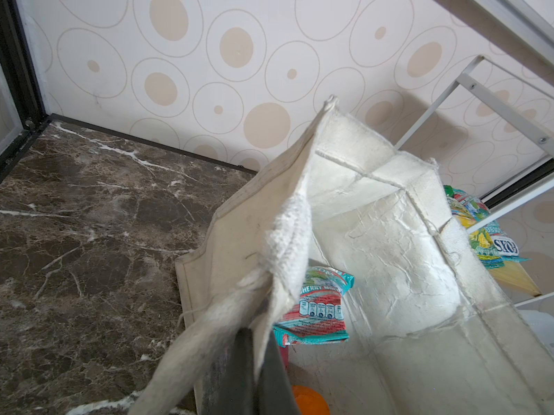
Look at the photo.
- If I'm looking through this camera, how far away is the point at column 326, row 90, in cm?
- 48.4 cm
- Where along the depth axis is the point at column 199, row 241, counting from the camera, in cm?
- 38.2 cm
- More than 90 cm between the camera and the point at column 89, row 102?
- No
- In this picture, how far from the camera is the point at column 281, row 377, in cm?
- 6.7 cm
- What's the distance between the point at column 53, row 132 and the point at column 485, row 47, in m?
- 0.798 m
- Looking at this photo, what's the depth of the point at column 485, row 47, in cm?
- 47.5 cm
